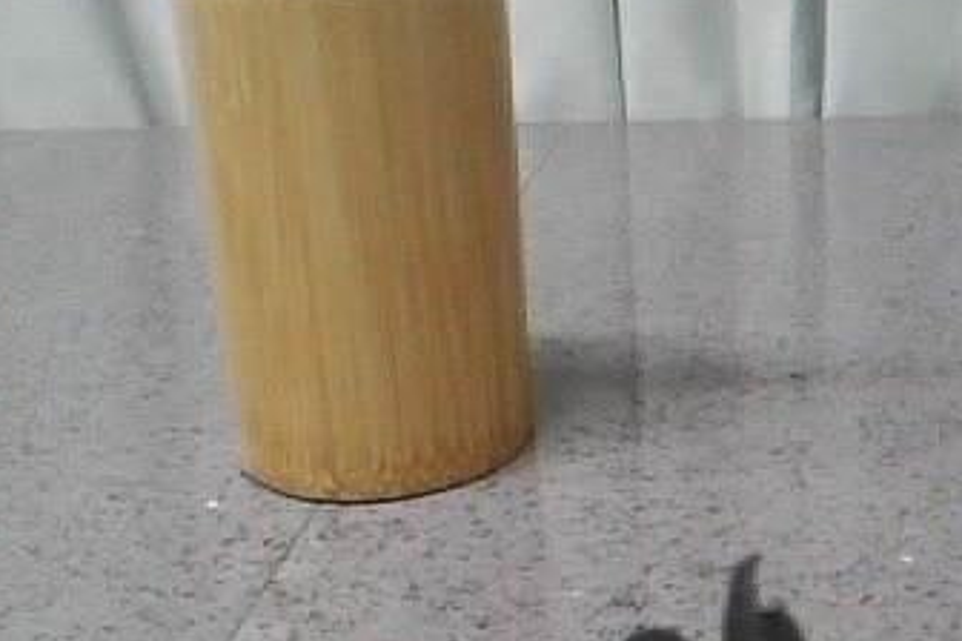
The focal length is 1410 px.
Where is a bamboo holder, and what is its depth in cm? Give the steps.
Location: (362, 221)
Edge pixels: (214, 236), (516, 209)
Size in the image = √((516 - 214)² + (236 - 209)²) = 303 px
Actual size ≈ 7.5 cm
Depth = focal length · actual size / size in the image = 1410 · 7.5 / 303 = 34.9 cm
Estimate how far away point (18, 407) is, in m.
0.431
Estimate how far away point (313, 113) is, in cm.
32.6
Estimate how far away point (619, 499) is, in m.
0.361
